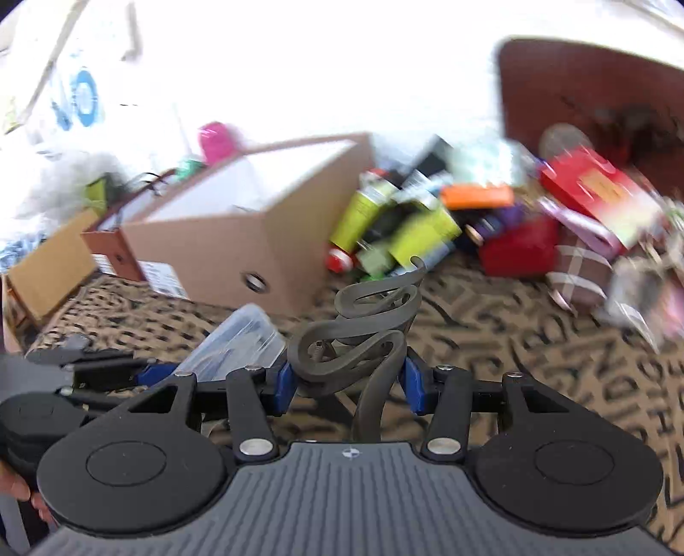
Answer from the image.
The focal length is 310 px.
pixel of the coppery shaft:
Not in this picture.
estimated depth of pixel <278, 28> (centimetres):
41.3
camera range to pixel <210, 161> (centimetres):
56.0
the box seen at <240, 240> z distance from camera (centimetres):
27.4
